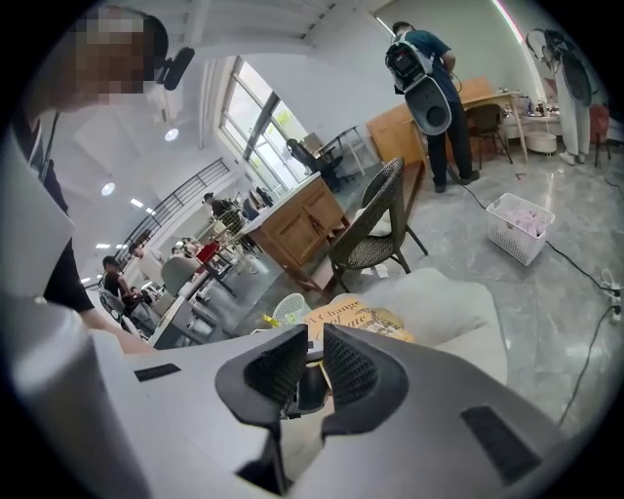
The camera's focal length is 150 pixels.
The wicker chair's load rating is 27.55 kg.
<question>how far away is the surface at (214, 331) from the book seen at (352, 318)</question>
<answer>1.08 m.</answer>
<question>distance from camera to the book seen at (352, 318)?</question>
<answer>0.33 m.</answer>
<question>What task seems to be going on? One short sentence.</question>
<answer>The gripper seems to be reaching for a book.</answer>
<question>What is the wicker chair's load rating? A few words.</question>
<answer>27.55 kg</answer>
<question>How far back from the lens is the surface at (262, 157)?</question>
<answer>4.76 m.</answer>
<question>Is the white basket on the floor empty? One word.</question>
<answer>No</answer>
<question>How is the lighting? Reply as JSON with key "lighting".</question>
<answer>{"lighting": "bright"}</answer>
